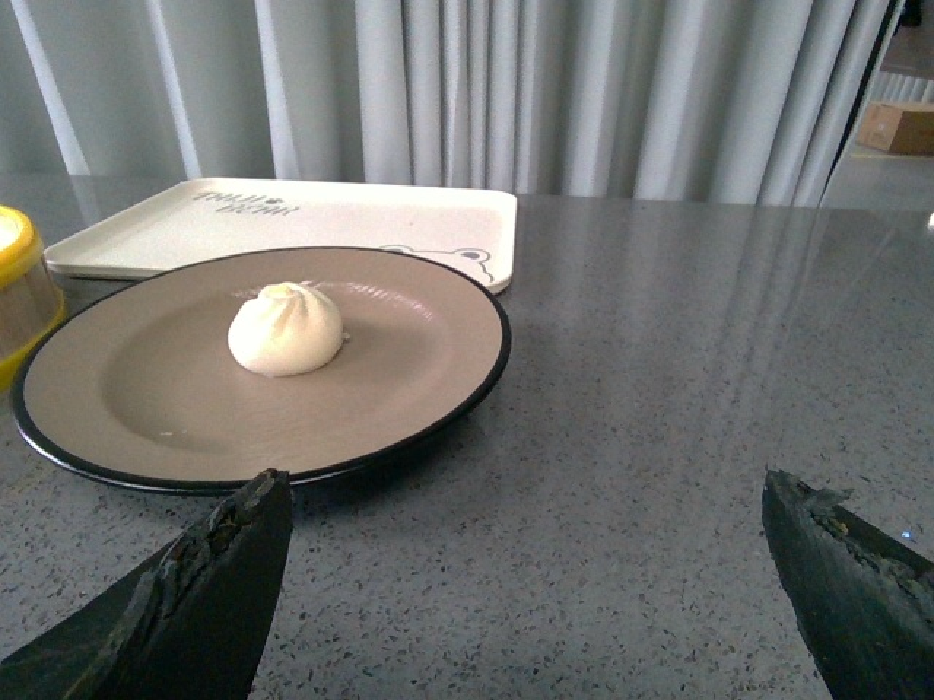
How far does the TCP still need to travel forward to reach the level of the plate at <134, 397>? No need to be exact. Answer: 15 cm.
Is the plate at <134, 397> located at the right of the gripper, in this picture? (Y/N) Answer: N.
